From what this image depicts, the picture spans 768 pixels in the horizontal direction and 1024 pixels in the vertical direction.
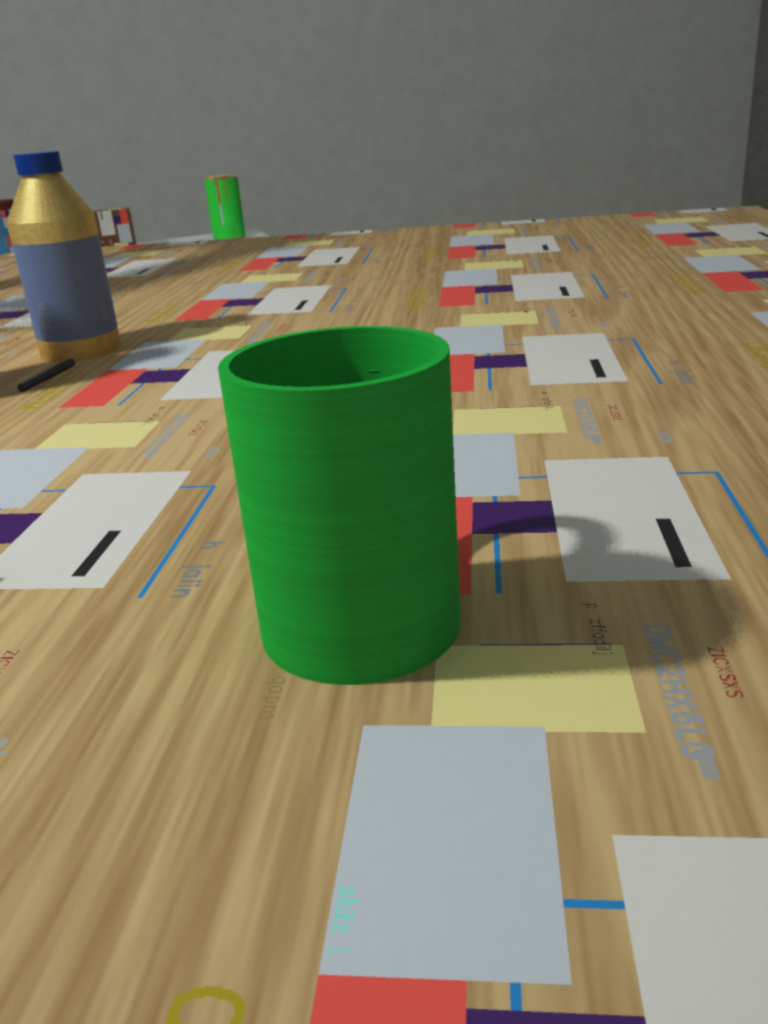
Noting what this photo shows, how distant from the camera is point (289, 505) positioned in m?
0.233

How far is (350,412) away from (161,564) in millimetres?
145

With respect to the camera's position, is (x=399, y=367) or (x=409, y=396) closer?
(x=409, y=396)

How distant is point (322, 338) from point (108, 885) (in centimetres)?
16.6

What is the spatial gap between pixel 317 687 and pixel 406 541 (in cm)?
5.3

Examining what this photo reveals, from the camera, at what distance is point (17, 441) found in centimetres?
47.7

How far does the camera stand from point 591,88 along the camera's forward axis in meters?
4.096

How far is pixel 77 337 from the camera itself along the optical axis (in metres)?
0.622

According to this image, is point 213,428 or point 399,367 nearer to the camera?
point 399,367

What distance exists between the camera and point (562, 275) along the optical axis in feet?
2.560

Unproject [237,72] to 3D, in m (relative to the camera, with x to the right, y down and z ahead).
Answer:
(-0.608, -1.823, 3.576)

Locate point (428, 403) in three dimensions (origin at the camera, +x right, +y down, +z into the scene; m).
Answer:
(0.012, -0.029, 0.230)

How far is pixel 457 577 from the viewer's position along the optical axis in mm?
269

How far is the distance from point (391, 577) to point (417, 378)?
0.185ft

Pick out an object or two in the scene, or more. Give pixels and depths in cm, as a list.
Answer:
- mug [347,498]: 22.9 cm
- bottle [60,264]: 60.0 cm

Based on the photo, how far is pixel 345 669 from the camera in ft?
0.831

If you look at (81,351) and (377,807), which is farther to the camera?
(81,351)

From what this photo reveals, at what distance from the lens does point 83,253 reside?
606 mm
